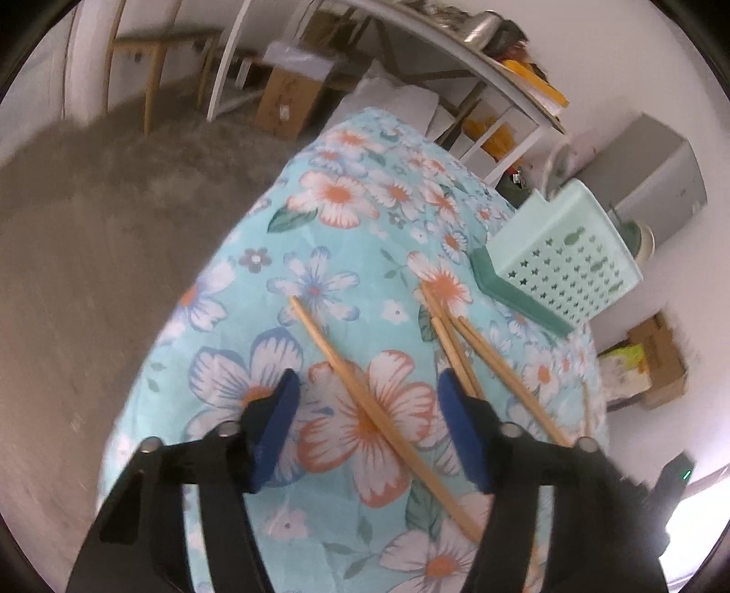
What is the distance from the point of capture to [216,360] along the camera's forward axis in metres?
0.11

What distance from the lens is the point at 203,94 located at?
853 mm

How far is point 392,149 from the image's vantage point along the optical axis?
11.26 inches

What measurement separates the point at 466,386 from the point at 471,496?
69 millimetres

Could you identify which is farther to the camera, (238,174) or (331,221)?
(238,174)

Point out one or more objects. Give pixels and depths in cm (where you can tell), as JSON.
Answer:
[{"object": "mint utensil basket", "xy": [570, 260], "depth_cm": 21.1}, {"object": "floral tablecloth", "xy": [346, 237], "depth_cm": 17.1}, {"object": "white shelf table", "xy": [473, 60]}, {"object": "grey cabinet", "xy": [657, 173]}]

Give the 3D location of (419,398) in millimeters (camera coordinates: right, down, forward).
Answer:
(29, 49, 143)

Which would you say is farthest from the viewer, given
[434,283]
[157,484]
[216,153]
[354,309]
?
[216,153]

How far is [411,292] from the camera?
18.1 centimetres

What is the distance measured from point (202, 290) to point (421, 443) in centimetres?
13.6

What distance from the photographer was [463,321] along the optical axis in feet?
0.66

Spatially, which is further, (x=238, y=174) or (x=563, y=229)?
(x=238, y=174)

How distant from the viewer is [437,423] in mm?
140

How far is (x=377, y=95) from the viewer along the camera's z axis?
3.178 ft

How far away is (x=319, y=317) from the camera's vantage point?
0.14 m

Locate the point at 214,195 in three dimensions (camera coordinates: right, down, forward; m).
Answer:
(-0.461, -0.343, 0.722)

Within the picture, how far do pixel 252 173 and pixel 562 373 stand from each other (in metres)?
1.00

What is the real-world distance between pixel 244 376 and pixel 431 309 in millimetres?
126
